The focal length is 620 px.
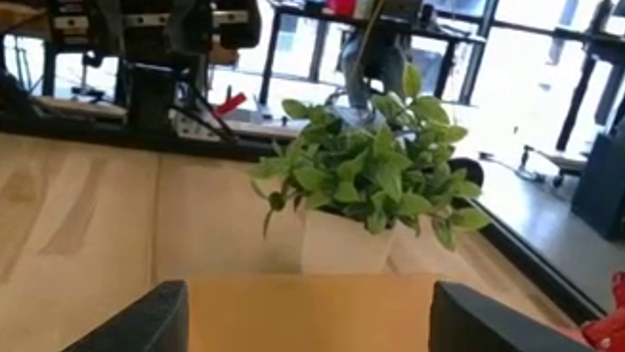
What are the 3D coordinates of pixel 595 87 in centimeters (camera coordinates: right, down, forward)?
(188.2, -59.0, 435.3)

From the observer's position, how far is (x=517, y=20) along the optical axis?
15.529 feet

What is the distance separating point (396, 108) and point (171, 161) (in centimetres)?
34.1

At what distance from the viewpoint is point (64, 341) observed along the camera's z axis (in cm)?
36.3

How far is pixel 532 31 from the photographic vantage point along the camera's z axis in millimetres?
4732

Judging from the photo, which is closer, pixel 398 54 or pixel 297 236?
pixel 297 236

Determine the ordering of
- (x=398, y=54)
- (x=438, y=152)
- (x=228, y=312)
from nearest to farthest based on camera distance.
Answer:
(x=228, y=312), (x=438, y=152), (x=398, y=54)

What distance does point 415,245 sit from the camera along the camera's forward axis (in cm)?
61.5

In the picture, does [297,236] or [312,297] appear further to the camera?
[297,236]

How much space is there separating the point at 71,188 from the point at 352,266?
0.29 metres

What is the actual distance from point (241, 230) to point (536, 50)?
4.65 meters

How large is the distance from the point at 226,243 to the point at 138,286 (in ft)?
0.36

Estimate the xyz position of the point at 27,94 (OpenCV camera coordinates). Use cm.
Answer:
(-32.7, -9.4, 69.6)

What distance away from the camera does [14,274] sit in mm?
419

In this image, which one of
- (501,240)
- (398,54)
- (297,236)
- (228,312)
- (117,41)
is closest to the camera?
(228,312)

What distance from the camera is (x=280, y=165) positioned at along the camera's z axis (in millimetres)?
468

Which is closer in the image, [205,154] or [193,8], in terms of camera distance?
[193,8]

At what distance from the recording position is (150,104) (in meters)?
0.72

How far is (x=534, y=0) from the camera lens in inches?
185.60

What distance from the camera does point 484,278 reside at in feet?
1.90

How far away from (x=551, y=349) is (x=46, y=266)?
425 millimetres

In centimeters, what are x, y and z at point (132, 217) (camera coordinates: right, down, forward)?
(-16.2, 3.7, 54.8)

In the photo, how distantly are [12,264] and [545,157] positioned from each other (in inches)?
164.32
